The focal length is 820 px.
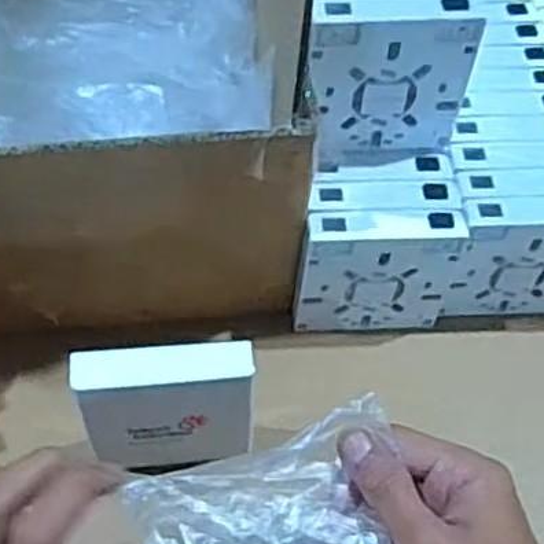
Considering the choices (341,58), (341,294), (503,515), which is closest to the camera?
(503,515)

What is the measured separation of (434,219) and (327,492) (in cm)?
16.9

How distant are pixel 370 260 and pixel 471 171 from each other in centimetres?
8.0

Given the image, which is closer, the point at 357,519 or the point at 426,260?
the point at 357,519

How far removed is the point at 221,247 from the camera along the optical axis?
0.474 m

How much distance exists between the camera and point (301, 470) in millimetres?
360

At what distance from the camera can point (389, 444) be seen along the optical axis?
361 millimetres

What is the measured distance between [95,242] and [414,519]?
21.9 cm

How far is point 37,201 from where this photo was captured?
0.407 m

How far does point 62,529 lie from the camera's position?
0.289 metres

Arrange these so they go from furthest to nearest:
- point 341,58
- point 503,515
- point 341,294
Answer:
point 341,294 > point 341,58 > point 503,515

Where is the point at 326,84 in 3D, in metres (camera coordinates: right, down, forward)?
(0.028, -0.098, 0.439)

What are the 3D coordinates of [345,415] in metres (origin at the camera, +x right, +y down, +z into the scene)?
(0.033, 0.064, 0.365)

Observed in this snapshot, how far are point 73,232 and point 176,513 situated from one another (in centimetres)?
16.4

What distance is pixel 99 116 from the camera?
482 mm

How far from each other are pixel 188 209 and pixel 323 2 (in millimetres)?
127

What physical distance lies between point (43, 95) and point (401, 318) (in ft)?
0.826

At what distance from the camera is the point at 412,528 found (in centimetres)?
33.1

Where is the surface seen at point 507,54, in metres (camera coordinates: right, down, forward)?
(0.149, -0.137, 0.538)

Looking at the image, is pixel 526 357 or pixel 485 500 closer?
pixel 485 500

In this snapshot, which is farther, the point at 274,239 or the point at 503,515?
the point at 274,239

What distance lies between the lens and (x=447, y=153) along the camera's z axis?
18.90 inches

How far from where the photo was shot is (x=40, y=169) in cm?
39.9
